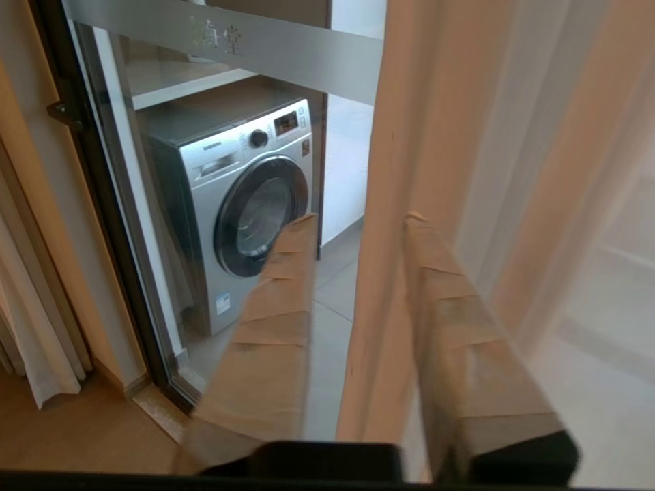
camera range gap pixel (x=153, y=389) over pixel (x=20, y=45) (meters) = 0.61
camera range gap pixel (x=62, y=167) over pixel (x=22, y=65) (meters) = 0.12
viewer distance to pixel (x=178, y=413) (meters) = 1.31
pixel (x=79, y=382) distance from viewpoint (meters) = 1.40
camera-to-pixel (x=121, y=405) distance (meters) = 1.35
